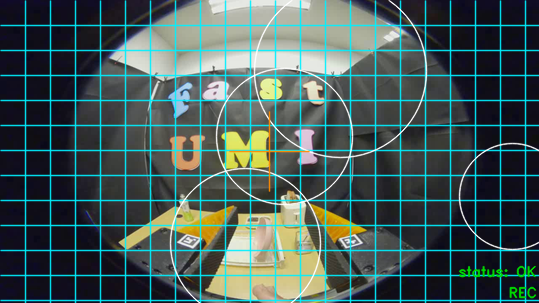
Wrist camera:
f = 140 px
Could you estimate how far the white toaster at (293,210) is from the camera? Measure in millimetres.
Roughly 649 mm.
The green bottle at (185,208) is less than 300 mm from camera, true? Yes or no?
no
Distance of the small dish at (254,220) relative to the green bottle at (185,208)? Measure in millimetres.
It comes to 428 mm.
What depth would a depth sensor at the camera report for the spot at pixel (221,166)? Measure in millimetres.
The camera is 924 mm from the spot at pixel (221,166).
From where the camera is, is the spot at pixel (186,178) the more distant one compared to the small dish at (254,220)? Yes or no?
yes
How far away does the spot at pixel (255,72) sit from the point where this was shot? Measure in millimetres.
Looks like 979 mm.
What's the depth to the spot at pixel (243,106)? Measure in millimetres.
Depth: 963 mm.
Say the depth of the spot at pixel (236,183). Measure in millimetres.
The spot at pixel (236,183) sits about 932 mm away.
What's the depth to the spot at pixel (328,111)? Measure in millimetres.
Around 1028 mm.
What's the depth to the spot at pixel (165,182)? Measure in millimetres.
Maybe 830 mm.
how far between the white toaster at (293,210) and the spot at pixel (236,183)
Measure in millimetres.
It comes to 473 mm.
